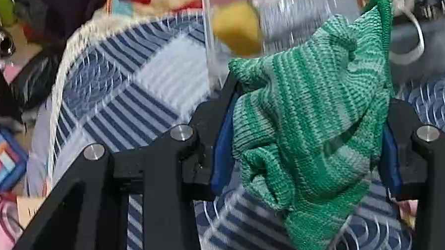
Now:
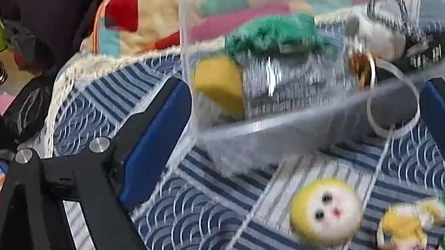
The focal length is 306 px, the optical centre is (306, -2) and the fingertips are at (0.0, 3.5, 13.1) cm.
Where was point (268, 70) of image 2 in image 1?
[285, 11]
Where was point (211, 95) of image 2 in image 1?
[228, 41]
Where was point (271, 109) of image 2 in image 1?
[287, 45]
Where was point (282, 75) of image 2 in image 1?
[299, 16]
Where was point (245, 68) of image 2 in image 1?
[263, 10]
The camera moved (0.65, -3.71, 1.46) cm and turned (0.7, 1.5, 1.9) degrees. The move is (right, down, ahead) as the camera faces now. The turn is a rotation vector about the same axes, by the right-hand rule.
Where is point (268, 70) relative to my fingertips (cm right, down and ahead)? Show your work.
In image 1: (285, 11)
Lens distortion: small
With the camera's turn undone = (285, 11) rotated by (-0.7, -1.5, -1.9) degrees = (277, 16)
Disparity in y = 16 - 70 = -54 px
Pixels from centre = 16 - (-2) = 18 px
Depth = (focal length × move down - pixels from centre × move ahead) / disparity = (306 × (-3.71) - 18 × 1.46) / (-54) = (-1135.26 - 26.28) / (-54) = -1161.54 / (-54) = 21.5 cm
Right of the camera = (x - centre x) × depth / focal length = (268 - 306) × 21.5 / 306 = -2.7 cm
Down from the camera = (y - centre y) × depth / focal length = (70 - (-2)) × 21.5 / 306 = 5.1 cm
From the fingertips = (right, down, depth) - fingertips = (-2.7, 5.1, 21.5) - (0.0, 3.5, 13.1) = (-2.7, 1.6, 8.4) cm
Would the fingertips close on that exact spot? no
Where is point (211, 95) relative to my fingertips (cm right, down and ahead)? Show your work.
In image 1: (228, 41)
Lens distortion: too large to triangulate
Depth ≈ 22.0 cm
Right of the camera ≈ -7.3 cm
Down from the camera ≈ 7.5 cm
From the fingertips = (right, down, depth) - fingertips = (-7.3, 7.5, 22.0) - (0.0, 3.5, 13.1) = (-7.3, 4.0, 8.9) cm
Would the fingertips close on that exact spot? no
